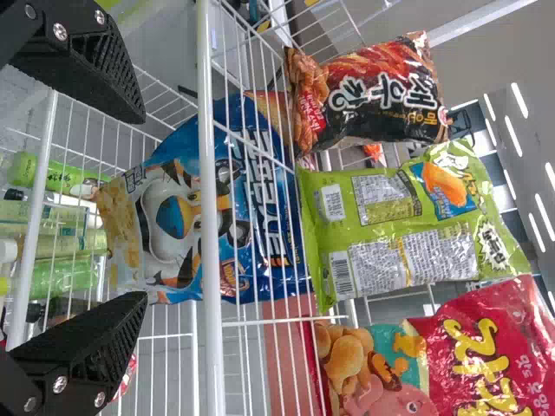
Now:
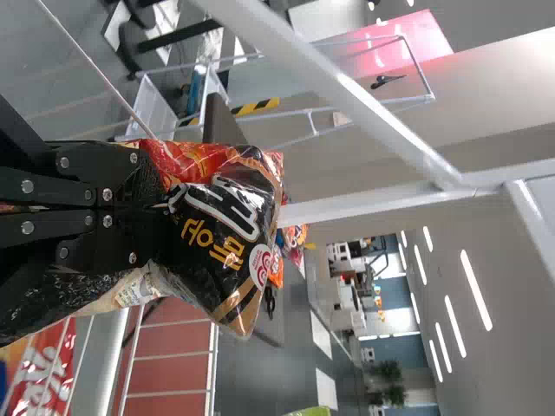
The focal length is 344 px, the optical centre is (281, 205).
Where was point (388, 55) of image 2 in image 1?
out of view
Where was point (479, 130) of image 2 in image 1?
out of view
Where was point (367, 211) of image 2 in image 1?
[475, 28]
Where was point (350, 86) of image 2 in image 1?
out of view
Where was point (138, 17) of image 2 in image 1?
out of view
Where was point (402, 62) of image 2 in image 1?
out of view
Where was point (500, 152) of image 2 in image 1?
out of view
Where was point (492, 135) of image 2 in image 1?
out of view
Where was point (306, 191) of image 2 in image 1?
hidden
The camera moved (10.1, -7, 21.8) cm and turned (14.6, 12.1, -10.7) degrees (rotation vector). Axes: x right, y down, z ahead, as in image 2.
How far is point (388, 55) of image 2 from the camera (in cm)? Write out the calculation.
Match in image 1: out of view, so can't triangulate
Depth ≈ 189.0 cm
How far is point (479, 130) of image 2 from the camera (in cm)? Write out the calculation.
Match in image 1: out of view, so can't triangulate
Depth ≈ 157.5 cm
